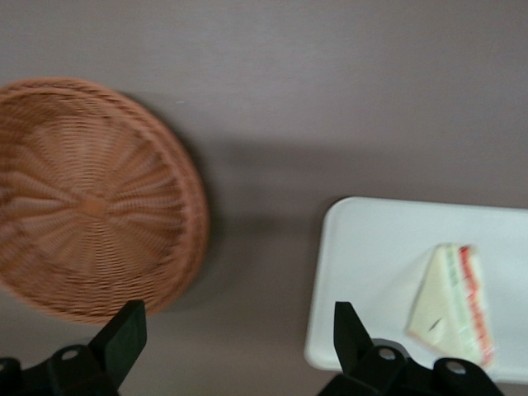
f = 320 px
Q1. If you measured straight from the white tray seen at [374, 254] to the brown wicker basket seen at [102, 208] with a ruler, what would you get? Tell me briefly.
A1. I'd say 35.6 cm.

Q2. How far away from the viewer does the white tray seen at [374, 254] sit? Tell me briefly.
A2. Around 42.5 cm.

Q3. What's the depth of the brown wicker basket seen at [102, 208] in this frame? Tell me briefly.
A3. Maybe 40.0 cm.

